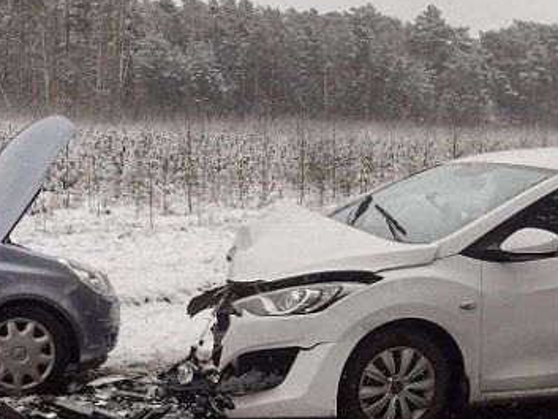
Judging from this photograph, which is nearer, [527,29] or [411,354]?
[411,354]

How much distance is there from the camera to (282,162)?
1938cm

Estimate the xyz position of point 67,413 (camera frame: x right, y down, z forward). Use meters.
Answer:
(-1.25, 1.21, 4.78)

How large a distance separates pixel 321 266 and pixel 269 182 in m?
13.2

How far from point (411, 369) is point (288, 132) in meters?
17.9

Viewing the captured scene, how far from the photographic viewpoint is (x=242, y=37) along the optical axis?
6161 centimetres

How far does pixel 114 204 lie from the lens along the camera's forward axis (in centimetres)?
1414

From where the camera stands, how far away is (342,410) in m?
4.55

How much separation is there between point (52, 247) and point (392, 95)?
57623 mm

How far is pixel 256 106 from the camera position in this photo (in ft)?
176

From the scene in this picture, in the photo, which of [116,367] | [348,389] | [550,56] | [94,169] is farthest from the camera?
[550,56]

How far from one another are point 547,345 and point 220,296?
182cm

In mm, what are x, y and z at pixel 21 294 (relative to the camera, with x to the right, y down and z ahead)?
(-1622, 541, 5071)

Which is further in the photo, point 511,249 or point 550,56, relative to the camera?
point 550,56

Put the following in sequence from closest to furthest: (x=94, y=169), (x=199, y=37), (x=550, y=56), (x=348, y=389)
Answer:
(x=348, y=389), (x=94, y=169), (x=199, y=37), (x=550, y=56)

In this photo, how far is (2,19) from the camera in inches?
2011

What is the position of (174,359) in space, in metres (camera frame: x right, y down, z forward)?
(-0.80, 1.16, 6.36)

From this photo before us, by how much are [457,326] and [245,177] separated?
1260 cm

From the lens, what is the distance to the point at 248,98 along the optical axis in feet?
198

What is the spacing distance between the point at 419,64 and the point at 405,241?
64.5m

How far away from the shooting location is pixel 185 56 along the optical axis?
5564 centimetres

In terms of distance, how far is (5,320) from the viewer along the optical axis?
5.07 meters

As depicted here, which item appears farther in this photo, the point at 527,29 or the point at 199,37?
the point at 527,29
